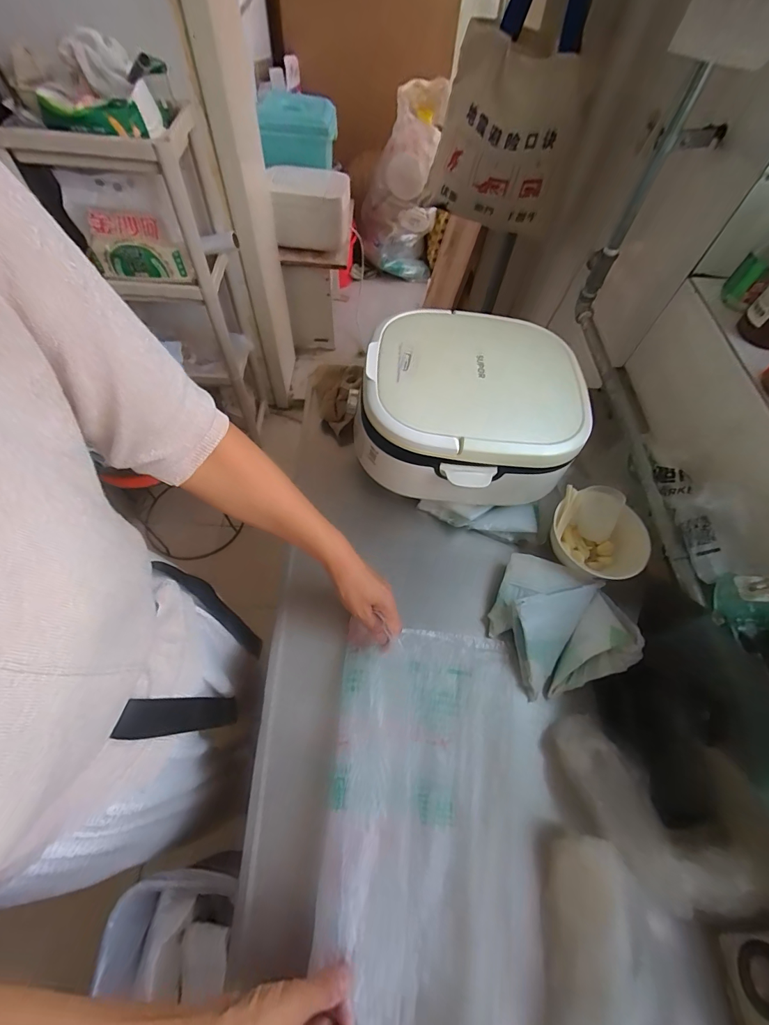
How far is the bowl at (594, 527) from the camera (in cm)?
58.5
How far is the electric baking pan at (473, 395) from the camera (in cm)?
60.9
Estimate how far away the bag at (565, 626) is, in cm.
54.3
